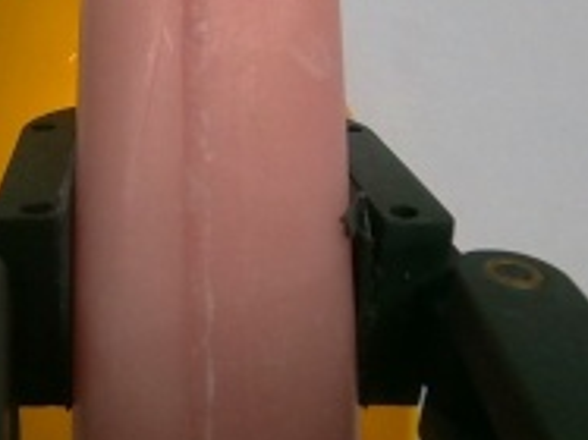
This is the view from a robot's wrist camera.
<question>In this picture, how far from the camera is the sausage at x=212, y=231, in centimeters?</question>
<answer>7.9 cm</answer>
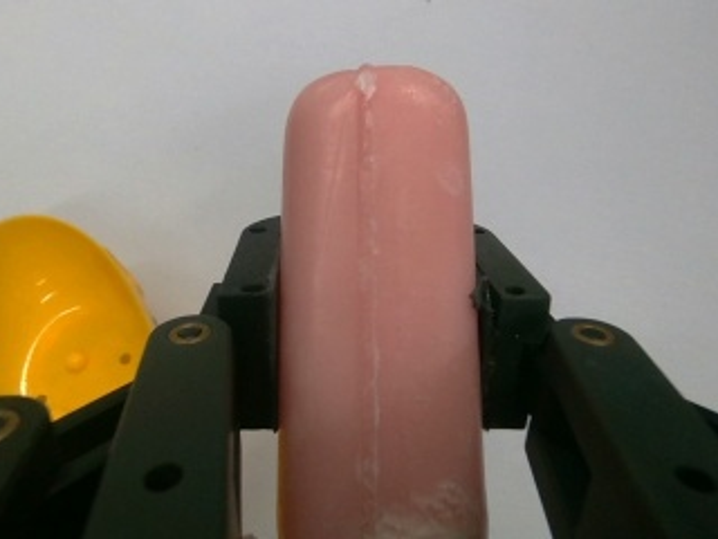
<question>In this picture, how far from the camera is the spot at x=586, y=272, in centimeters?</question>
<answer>23.4 cm</answer>
